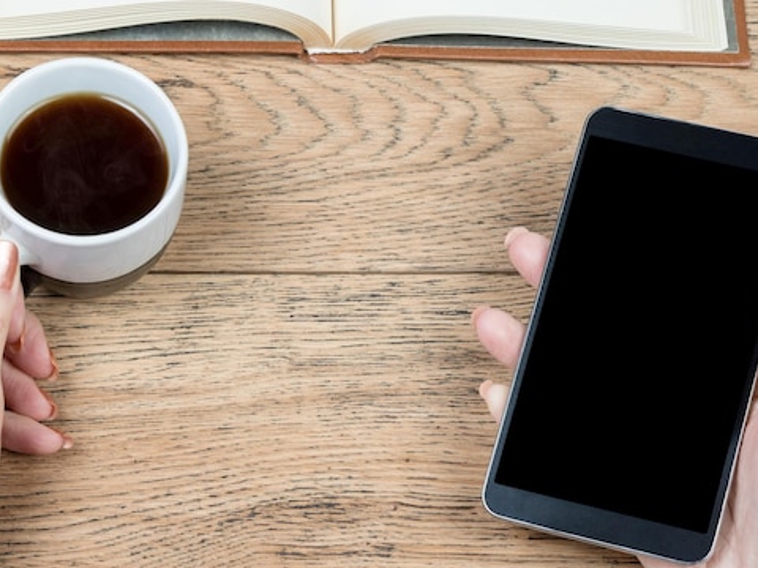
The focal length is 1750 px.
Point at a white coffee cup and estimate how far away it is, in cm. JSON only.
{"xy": [86, 250], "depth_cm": 62.4}
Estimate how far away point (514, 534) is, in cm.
68.9
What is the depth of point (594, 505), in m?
0.662
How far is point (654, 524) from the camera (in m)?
0.662
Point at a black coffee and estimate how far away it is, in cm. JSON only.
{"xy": [82, 166], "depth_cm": 66.1}
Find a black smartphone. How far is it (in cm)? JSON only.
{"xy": [645, 335], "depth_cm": 67.4}
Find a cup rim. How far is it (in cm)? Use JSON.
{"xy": [84, 65], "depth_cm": 64.7}
